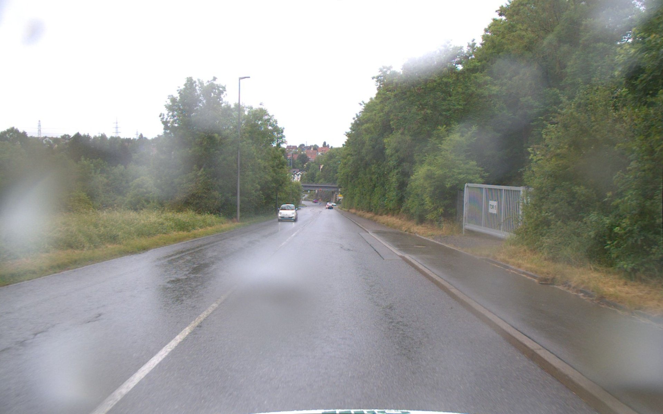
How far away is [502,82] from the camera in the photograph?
36194mm

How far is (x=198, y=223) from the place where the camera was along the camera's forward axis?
95.8 feet

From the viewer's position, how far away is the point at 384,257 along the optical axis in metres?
15.5

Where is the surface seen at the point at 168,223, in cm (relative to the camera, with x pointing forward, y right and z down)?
(2362, -713, 81)

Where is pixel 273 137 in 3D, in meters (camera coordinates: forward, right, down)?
(49.79, -5.65, -5.62)

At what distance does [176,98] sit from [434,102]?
62.9 ft

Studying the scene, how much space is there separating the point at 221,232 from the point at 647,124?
21759 mm

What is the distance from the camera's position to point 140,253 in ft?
54.7

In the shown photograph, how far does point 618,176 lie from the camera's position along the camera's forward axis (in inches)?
435

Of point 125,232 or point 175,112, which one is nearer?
point 125,232

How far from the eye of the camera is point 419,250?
17486 millimetres

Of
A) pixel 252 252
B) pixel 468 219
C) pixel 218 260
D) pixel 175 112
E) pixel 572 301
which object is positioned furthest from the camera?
pixel 175 112

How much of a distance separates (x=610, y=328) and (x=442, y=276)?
14.3ft

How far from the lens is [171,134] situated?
130 feet

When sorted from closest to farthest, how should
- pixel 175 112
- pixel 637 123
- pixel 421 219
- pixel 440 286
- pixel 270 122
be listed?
pixel 440 286 < pixel 637 123 < pixel 421 219 < pixel 175 112 < pixel 270 122

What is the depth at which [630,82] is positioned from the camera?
10.7 m

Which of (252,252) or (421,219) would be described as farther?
(421,219)

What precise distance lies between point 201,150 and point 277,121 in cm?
1229

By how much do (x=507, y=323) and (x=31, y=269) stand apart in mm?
9173

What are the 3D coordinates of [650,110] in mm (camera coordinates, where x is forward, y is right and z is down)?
(11860, 6669, -1888)

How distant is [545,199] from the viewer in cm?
1507

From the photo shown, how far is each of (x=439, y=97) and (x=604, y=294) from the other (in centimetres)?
2571

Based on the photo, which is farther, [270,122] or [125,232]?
[270,122]
